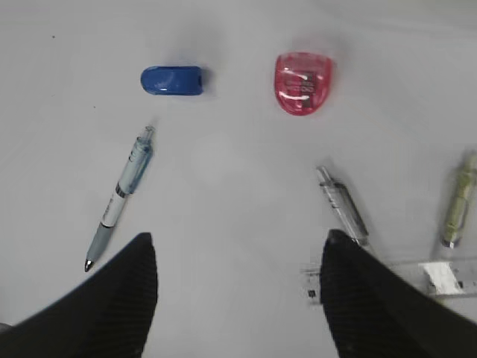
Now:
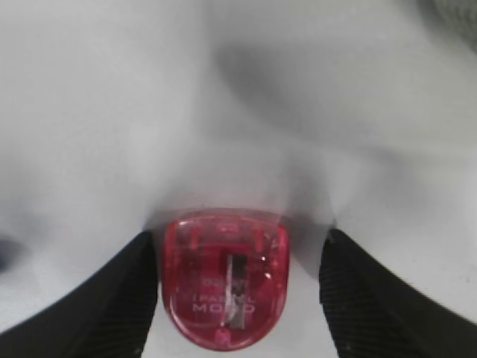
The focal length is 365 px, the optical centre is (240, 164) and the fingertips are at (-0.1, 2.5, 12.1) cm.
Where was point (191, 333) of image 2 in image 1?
[284, 102]
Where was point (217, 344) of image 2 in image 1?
[295, 111]
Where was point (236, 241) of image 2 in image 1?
[308, 62]
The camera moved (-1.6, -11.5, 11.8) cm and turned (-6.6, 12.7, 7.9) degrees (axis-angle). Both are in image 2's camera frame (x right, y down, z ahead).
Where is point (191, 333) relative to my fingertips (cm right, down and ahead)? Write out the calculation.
In image 1: (284, 102)
Lens distortion: small
Corrected for the turn = (284, 102) rotated by (6.6, -12.7, -7.9) degrees = (191, 58)
Parallax in y = 58 - 333 = -275 px
Pixels from centre = 58 - 164 = -106 px
Depth = (focal length × move down - pixels from centre × move ahead) / parallax = (365 × (-11.5) - (-106) × 11.8) / (-275) = (-4197.5 - (-1250.8)) / (-275) = -2946.7 / (-275) = 10.7 cm
Right of the camera = (x - centre x) × depth / focal length = (191 - 240) × 10.7 / 365 = -1.4 cm
Down from the camera = (y - centre y) × depth / focal length = (333 - 164) × 10.7 / 365 = 5.0 cm
Offset = (right, down, depth) - fingertips = (-1.4, 5.0, 10.7) - (-0.1, 2.5, 12.1) = (-1.3, 2.5, -1.4) cm
Between the fingers? maybe
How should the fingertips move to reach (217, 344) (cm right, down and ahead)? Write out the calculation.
In image 1: (295, 111)
Lens distortion: small
Corrected for the turn = (295, 111) rotated by (6.6, -12.7, -7.9) degrees = (203, 66)
Parallax in y = 66 - 344 = -278 px
Pixels from centre = 66 - 164 = -98 px
Depth = (focal length × move down - pixels from centre × move ahead) / parallax = (365 × (-11.5) - (-98) × 11.8) / (-278) = (-4197.5 - (-1156.4)) / (-278) = -3041.1 / (-278) = 10.9 cm
Right of the camera = (x - centre x) × depth / focal length = (217 - 240) × 10.9 / 365 = -0.7 cm
Down from the camera = (y - centre y) × depth / focal length = (344 - 164) × 10.9 / 365 = 5.4 cm
Offset = (right, down, depth) - fingertips = (-0.7, 5.4, 10.9) - (-0.1, 2.5, 12.1) = (-0.6, 2.9, -1.2) cm
Between the fingers? no
